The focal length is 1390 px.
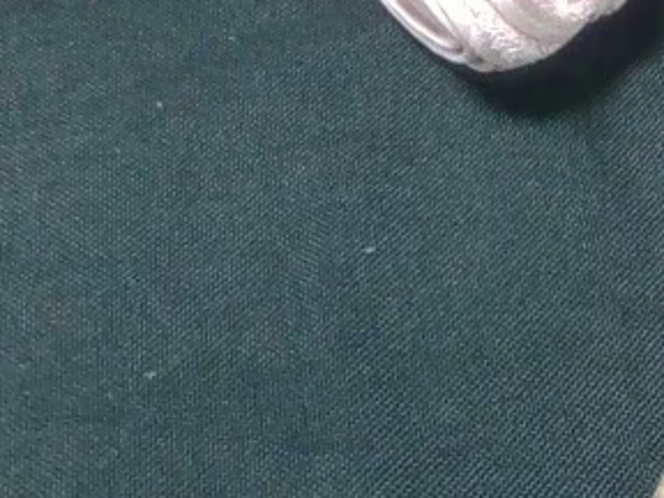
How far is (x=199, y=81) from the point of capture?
0.470 m

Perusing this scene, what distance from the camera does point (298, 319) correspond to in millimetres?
416

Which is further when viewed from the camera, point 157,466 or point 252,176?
point 252,176

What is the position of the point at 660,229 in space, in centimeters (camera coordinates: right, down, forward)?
(10.1, -0.6, 42.4)

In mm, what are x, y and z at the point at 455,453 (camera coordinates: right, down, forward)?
(34, 57, 388)

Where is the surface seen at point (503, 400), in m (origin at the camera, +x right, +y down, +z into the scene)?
(0.049, 0.043, 0.396)

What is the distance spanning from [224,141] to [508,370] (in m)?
0.122

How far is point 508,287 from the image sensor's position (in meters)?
0.417

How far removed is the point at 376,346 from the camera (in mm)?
409

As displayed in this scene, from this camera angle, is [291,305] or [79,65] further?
[79,65]

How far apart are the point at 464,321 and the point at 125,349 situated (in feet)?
0.323

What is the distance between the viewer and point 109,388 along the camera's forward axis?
1.341ft

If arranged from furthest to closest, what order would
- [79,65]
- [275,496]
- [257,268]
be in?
[79,65] > [257,268] > [275,496]

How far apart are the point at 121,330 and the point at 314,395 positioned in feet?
0.200

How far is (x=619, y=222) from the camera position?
0.426 metres

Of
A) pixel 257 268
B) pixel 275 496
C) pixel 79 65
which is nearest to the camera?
pixel 275 496

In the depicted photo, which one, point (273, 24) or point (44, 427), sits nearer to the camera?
point (44, 427)

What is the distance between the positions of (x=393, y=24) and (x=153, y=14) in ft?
0.264

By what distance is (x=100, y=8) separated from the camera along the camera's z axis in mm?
491

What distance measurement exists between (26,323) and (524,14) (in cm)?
17.3

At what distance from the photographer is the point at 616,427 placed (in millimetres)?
388

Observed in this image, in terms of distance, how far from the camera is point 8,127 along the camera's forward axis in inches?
18.28

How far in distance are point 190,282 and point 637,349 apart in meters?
0.135
